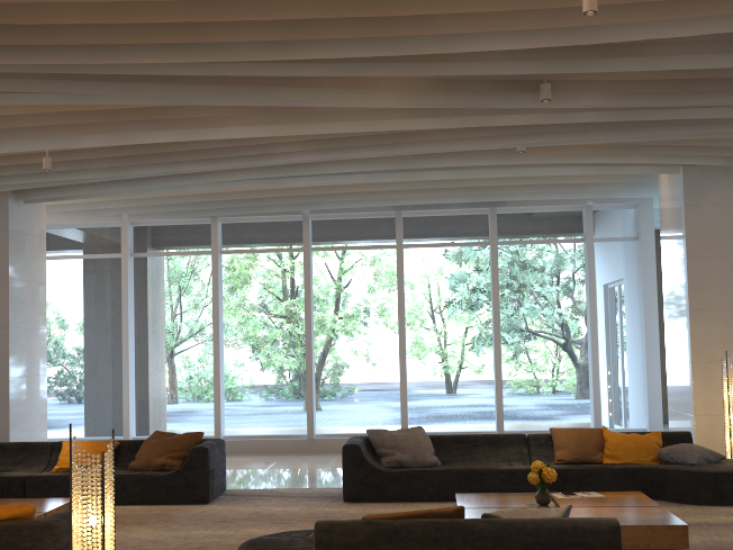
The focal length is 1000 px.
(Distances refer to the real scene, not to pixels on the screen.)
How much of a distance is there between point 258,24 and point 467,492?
5.13m

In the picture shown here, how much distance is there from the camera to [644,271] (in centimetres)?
1442

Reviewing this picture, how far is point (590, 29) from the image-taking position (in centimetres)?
663

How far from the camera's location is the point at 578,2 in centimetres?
637

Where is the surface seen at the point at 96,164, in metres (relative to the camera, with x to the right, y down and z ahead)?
(-3.00, -1.22, 10.98)

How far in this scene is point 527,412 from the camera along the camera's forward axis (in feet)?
47.9

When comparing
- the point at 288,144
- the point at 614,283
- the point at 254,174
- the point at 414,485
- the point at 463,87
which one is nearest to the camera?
the point at 463,87

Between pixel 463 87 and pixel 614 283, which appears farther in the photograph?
pixel 614 283

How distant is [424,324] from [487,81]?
7.03 meters

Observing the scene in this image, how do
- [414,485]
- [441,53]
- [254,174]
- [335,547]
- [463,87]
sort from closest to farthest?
[335,547] < [441,53] < [463,87] < [414,485] < [254,174]

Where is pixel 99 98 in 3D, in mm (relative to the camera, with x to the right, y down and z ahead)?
(-2107, -1392, 7822)

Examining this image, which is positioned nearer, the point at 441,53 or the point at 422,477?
the point at 441,53

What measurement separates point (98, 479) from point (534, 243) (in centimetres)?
1050

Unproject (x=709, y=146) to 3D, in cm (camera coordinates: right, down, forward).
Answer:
(385, -144, 1131)

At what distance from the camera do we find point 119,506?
9.81 m

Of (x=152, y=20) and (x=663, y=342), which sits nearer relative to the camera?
(x=152, y=20)

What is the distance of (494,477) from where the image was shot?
964 cm

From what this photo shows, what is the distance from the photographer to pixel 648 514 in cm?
756

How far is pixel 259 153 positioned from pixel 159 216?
4.89 m

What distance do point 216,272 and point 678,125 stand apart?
746 centimetres

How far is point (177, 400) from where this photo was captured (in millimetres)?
14924

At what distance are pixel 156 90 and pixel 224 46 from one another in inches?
41.8

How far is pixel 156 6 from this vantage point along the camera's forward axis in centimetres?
641
